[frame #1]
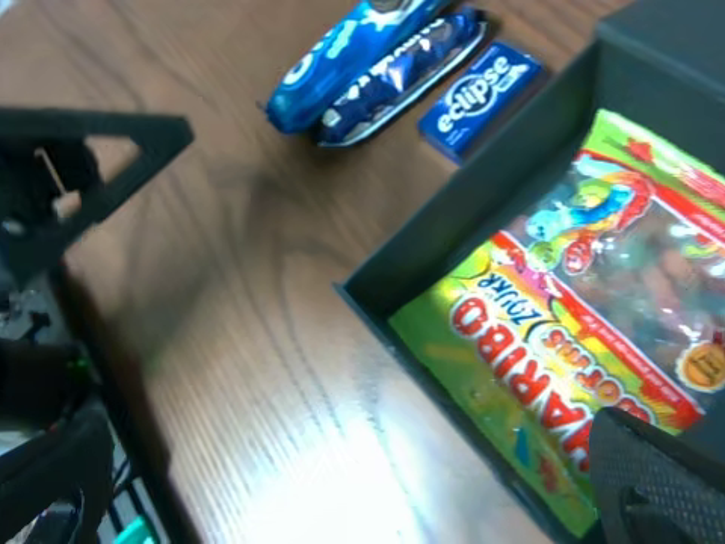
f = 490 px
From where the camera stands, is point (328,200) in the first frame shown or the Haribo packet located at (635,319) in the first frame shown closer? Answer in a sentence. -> That's the Haribo packet located at (635,319) in the first frame shown.
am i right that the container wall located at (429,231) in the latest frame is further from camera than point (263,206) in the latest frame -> no
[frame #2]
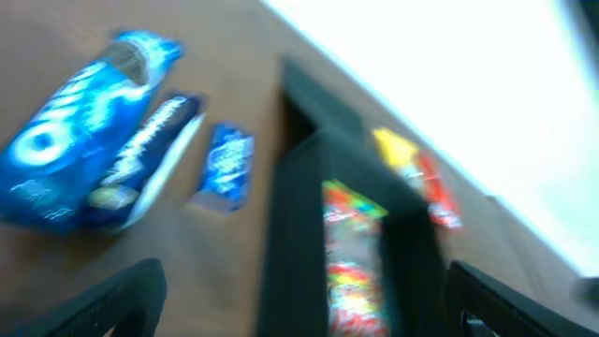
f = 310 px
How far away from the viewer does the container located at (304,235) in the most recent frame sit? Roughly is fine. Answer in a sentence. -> I'd say 236 mm.
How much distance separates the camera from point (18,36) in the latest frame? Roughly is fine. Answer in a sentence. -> It's roughly 217 mm from the lens.
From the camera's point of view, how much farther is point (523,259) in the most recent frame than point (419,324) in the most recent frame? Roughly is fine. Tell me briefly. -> by 563 mm
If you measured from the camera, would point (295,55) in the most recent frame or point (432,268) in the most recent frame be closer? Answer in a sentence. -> Pretty sure it's point (432,268) in the most recent frame.
